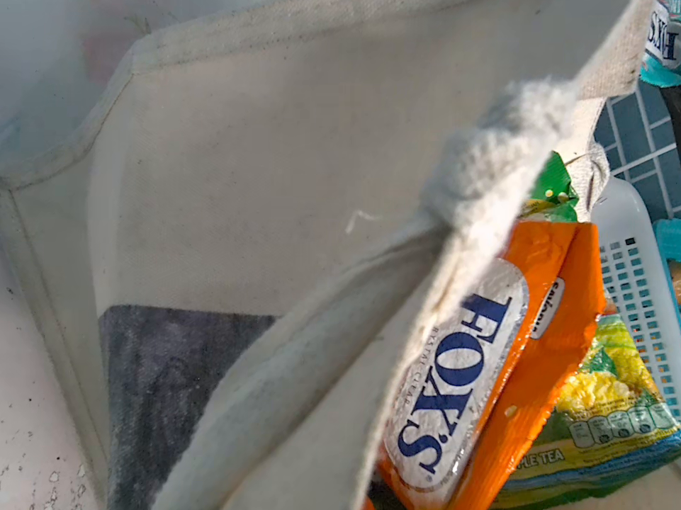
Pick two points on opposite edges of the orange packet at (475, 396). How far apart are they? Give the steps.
Real span ≈ 12.1 cm
Endpoints: (407, 507), (583, 223)
Span in the image = √((583 - 407)² + (507 - 223)²) = 334 px
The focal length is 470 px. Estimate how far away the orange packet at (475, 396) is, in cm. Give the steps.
Depth = focal length · real span / span in the image = 470 · 12.1 / 334 = 17.0 cm
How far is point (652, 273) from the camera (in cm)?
48.5
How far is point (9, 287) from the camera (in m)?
0.266
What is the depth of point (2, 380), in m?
0.255
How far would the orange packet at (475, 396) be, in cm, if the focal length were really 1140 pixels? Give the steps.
Depth = focal length · real span / span in the image = 1140 · 12.1 / 334 = 41.3 cm
